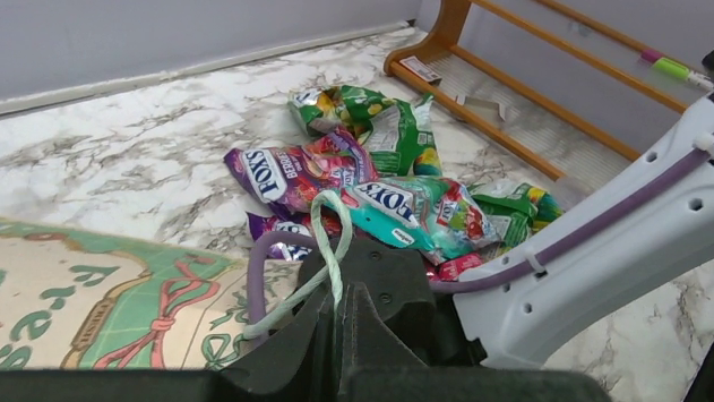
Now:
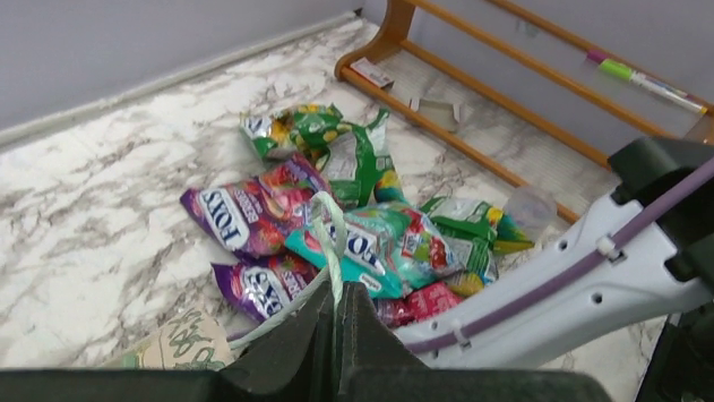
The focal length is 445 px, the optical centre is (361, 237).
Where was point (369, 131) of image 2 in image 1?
[413, 108]
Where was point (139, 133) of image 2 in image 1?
[193, 100]
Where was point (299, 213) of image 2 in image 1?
[337, 175]
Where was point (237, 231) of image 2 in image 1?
[275, 185]
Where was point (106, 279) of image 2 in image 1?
[145, 218]
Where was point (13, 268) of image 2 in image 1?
[61, 199]
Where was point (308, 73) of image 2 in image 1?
[358, 66]
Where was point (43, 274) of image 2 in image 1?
[88, 207]
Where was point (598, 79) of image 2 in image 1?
[652, 76]
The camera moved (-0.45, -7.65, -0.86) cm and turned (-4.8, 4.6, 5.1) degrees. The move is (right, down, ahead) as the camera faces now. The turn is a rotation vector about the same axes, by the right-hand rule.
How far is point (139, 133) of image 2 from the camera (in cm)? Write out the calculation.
Match in image 1: (193, 100)
Lens distortion: small
With the camera's turn undone = (193, 100) rotated by (4.8, -4.6, -5.1) degrees = (131, 71)
Shift in y = 71 − 133 = -62 px
Pixels from centre = 71 − 237 = -166 px
Depth = (focal length × move down − pixels from centre × move ahead) / shift = (445 × (-7.65) − (-166) × (-0.86)) / (-62) = (-3404.25 − 142.76) / (-62) = -3547.01 / (-62) = 57.2 cm
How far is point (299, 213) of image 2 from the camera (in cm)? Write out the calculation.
Match in image 1: (337, 175)
Lens distortion: small
With the camera's turn undone = (337, 175) rotated by (4.8, -4.6, -5.1) degrees = (293, 140)
Shift in y = 140 − 213 = -73 px
Pixels from centre = 140 − 237 = -97 px
Depth = (focal length × move down − pixels from centre × move ahead) / shift = (445 × (-7.65) − (-97) × (-0.86)) / (-73) = (-3404.25 − 83.42) / (-73) = -3487.67 / (-73) = 47.8 cm
